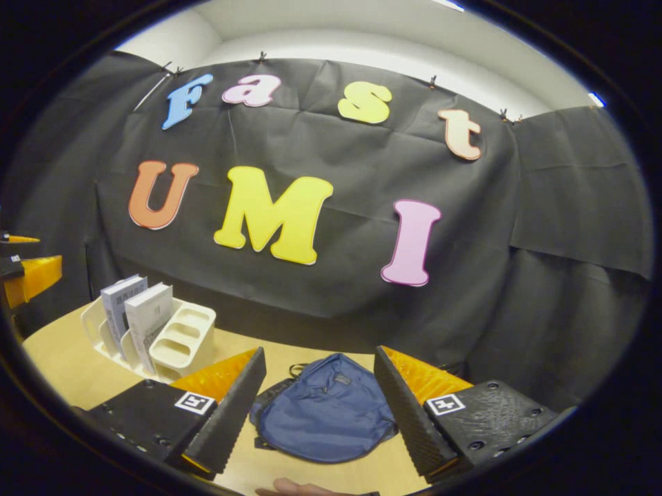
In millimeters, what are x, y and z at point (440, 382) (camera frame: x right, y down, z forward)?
(56, 77, 80)

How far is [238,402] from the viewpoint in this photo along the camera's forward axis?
0.073 m

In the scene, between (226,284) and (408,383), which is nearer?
(408,383)

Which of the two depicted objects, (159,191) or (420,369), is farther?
(159,191)

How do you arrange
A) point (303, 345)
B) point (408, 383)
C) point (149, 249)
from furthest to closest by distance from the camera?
point (303, 345) > point (149, 249) > point (408, 383)

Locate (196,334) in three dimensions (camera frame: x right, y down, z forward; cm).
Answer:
(-33.1, 24.0, 42.2)

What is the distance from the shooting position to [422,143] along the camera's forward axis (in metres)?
0.590

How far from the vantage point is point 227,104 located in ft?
1.799

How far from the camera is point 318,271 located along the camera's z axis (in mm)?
671

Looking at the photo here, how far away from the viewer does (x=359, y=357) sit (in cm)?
71.3

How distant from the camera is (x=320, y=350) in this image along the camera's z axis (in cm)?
71.8

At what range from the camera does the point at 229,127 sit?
0.579 metres

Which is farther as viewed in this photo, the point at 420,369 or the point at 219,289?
the point at 219,289

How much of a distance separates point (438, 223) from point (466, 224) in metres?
0.115

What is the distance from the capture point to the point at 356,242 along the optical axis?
656mm

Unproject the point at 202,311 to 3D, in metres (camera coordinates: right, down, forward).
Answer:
(-0.347, 0.192, 0.492)

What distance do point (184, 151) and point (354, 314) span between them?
86.7cm

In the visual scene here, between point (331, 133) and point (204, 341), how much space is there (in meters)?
0.751

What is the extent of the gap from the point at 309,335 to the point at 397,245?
1.504ft

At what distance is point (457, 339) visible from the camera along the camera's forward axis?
0.706 meters

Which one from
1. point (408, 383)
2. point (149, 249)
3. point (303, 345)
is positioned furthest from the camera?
point (303, 345)

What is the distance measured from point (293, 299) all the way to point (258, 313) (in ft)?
0.447

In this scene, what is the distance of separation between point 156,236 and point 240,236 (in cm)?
30.7
